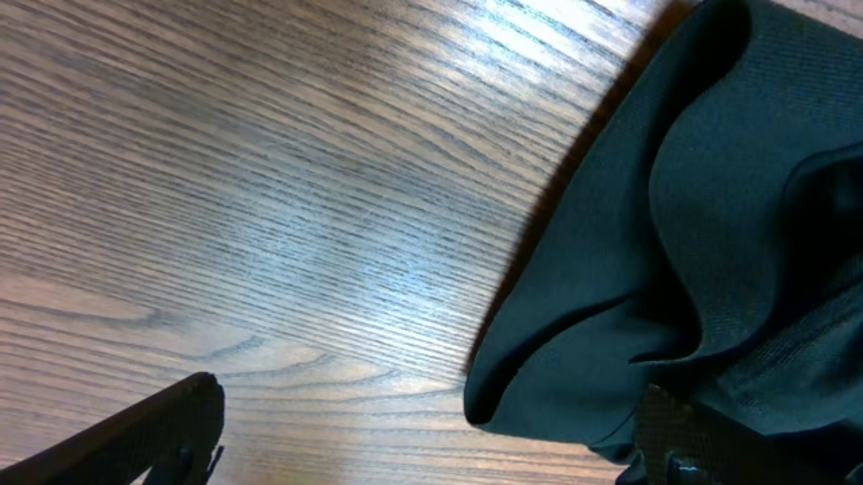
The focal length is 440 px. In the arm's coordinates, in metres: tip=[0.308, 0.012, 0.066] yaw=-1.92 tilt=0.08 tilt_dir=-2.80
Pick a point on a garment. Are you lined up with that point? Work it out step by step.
Garment: at (688, 290)
Going straight down, the gripper lands at: (421, 233)
Gap right in the image ~ 0.101 m
Gap up in the image ~ -0.020 m
Image right, in the arm's axes = (cos(yaw), sin(yaw)) = (cos(-1.92), sin(-1.92)) = (-0.342, -0.940)
Image up, in the arm's axes = (-sin(yaw), cos(yaw)) = (0.940, -0.342)
Move = gap right * image right + gap up * image up = 0.101 * (-0.342, -0.940) + (-0.020) * (0.940, -0.342) = (-0.053, -0.088) m
Goal = tip + move = (0.308, 0.012) + (-0.053, -0.088) = (0.255, -0.076) m
Length of the move = sqrt((-0.053)**2 + (-0.088)**2) = 0.103 m
Lined up (within 0.02 m)? 0.103 >= 0.02, so no
